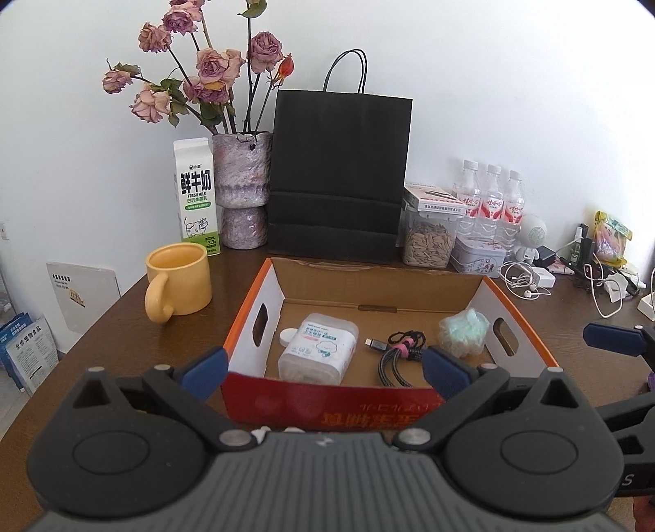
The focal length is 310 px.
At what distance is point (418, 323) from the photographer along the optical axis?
0.428 metres

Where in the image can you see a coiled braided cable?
[396, 353]

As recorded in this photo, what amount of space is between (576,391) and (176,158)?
59.5 cm

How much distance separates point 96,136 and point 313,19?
0.663m

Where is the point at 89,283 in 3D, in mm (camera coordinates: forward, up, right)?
(837, -36, -829)

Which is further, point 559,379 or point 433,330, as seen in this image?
point 433,330

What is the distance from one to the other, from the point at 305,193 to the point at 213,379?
0.492m

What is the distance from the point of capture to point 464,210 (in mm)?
511

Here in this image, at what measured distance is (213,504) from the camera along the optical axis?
3.8 cm

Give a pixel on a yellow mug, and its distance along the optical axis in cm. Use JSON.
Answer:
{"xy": [180, 280], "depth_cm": 38.0}

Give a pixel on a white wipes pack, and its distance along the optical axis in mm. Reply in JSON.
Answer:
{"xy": [317, 348], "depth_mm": 302}

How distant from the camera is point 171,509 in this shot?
35 mm

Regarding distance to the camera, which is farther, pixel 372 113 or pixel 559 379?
pixel 372 113

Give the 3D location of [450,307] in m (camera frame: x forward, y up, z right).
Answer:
(0.451, -0.054, 0.195)

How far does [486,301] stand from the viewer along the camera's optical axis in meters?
0.404

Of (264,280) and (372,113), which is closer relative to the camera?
(264,280)

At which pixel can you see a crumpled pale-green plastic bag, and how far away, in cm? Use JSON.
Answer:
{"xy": [465, 330], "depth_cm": 33.0}

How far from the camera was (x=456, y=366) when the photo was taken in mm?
108

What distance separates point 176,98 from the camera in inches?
18.72

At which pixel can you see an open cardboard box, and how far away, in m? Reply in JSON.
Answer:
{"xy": [254, 319], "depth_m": 0.323}

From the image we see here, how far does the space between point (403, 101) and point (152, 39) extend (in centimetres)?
47.3

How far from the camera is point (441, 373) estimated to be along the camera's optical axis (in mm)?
118
